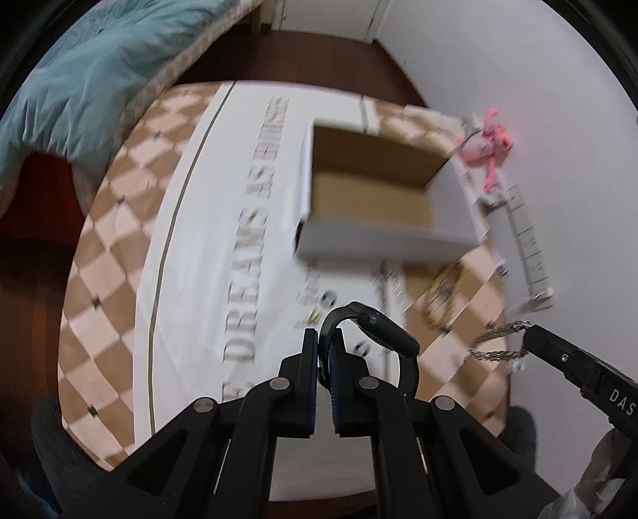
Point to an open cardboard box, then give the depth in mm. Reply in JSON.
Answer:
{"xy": [371, 192], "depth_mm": 279}

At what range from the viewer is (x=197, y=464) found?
4.3cm

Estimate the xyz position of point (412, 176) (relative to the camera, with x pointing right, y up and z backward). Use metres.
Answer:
(0.120, 0.123, -0.283)

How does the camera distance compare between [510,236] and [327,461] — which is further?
[510,236]

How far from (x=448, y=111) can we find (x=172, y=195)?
1280mm

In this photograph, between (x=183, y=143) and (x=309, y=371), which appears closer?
(x=309, y=371)

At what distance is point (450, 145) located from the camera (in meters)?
0.363

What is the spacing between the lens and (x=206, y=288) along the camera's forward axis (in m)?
0.210

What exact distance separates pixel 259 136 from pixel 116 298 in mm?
259

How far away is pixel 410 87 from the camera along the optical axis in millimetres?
1180

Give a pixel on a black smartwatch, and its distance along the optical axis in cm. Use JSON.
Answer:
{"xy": [389, 333], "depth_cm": 12.4}

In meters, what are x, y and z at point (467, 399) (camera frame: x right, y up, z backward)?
(0.175, -0.151, -0.223)

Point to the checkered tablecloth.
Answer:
(100, 248)

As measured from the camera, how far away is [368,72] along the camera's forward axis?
1235 millimetres

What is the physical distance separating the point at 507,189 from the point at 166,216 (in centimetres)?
100.1

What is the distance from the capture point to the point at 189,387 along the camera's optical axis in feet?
0.585

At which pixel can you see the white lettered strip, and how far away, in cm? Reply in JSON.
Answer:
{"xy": [223, 224], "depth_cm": 23.3}

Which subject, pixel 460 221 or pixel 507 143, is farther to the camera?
pixel 507 143

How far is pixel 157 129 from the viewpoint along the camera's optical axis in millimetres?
256

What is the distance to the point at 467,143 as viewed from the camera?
69.2 cm

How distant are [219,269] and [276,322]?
7.3 centimetres
